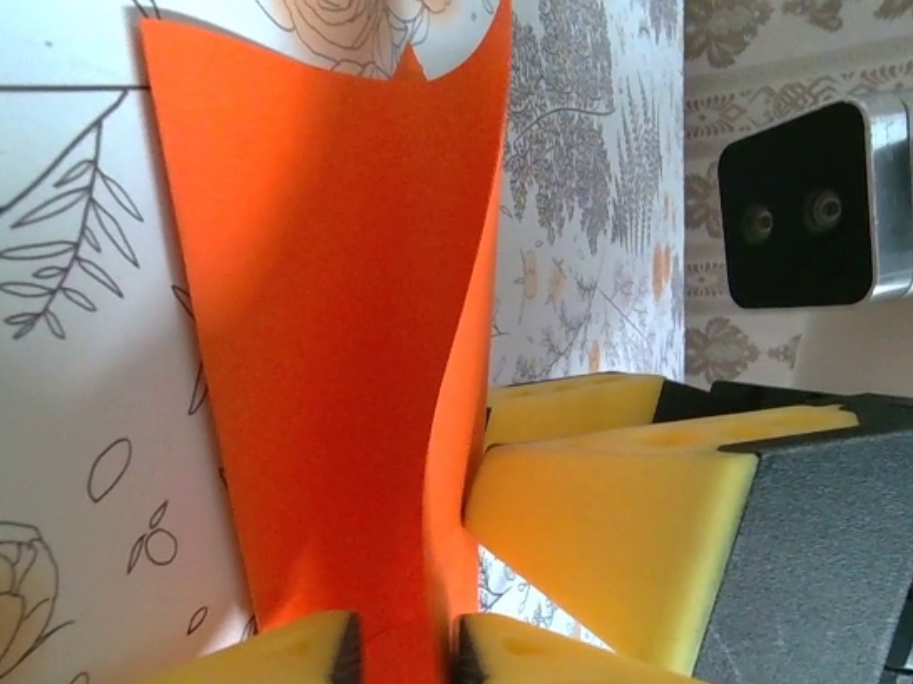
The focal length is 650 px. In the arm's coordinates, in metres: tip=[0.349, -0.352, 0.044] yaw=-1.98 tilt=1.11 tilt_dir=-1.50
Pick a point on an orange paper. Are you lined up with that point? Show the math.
Orange paper: at (336, 204)
Going straight down, the gripper lands at: (291, 616)
Offset right in the image ≈ 0.000 m
Offset up in the image ≈ 0.064 m
Image right, in the arm's axes = (cos(yaw), sin(yaw)) = (cos(-1.98), sin(-1.98)) = (-0.398, -0.917)
Image up, in the arm's axes = (-sin(yaw), cos(yaw)) = (0.917, -0.398)
Move = offset right × image right + offset up × image up = 0.000 × (-0.398, -0.917) + 0.064 × (0.917, -0.398) = (0.059, -0.025) m
Target = tip + move = (0.349, -0.352) + (0.059, -0.025) = (0.408, -0.377) m
Distance to move = √(0.059² + (-0.025)²) = 0.064 m
Lined up (within 0.02 m)? 0.064 ≥ 0.02, so no
